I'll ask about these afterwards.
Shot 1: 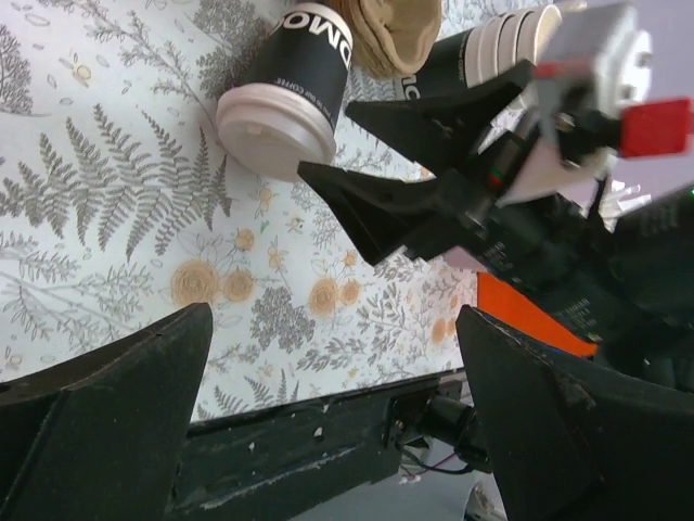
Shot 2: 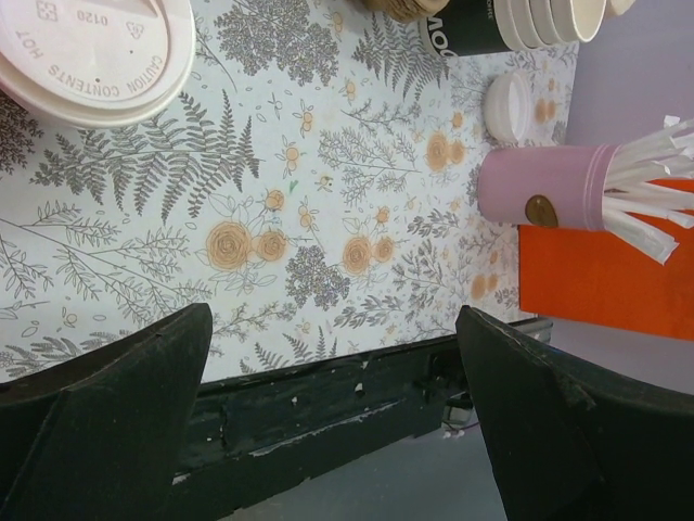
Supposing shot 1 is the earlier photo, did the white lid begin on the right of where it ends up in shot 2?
no
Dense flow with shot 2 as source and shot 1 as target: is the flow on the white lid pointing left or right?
left
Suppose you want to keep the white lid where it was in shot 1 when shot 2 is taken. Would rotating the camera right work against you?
no
